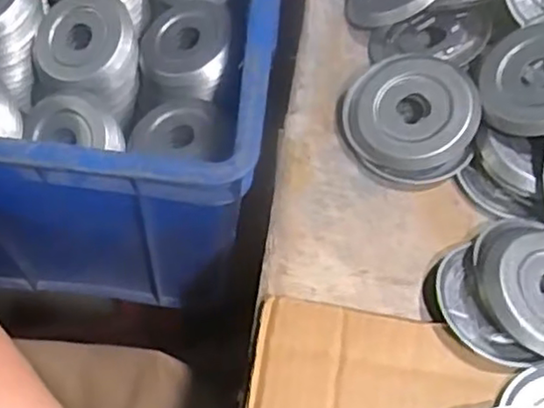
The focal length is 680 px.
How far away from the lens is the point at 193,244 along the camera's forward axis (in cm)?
54.9

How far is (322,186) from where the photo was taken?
479 millimetres

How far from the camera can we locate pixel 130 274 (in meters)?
0.629

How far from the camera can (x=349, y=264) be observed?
0.450 meters

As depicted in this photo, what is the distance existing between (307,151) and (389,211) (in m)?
0.074

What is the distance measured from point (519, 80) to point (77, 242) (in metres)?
0.362

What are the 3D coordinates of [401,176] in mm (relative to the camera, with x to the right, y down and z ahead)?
(90, -19, 483)

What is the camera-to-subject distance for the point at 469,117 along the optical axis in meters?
0.469

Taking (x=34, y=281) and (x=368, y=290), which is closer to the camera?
(x=368, y=290)

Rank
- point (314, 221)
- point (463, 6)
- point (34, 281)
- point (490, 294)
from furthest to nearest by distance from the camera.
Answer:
point (34, 281)
point (463, 6)
point (314, 221)
point (490, 294)

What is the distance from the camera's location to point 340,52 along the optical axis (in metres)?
0.549

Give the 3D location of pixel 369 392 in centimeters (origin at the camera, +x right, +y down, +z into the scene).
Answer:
(5.8, 11.3, 40.2)

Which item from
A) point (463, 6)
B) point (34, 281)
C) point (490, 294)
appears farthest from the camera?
point (34, 281)

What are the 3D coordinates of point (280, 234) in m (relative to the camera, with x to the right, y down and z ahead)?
(0.006, 0.021, 0.459)

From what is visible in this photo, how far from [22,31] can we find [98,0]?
6.9 centimetres

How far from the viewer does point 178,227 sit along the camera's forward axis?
51.6 centimetres

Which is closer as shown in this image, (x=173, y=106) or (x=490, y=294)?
(x=490, y=294)

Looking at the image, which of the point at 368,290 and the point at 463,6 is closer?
the point at 368,290

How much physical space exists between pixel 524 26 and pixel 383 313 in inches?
9.07

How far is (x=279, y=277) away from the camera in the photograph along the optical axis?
441mm

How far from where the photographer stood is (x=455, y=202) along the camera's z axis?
1.577 ft

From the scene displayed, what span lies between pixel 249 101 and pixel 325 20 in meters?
0.145

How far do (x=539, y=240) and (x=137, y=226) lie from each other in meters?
0.287
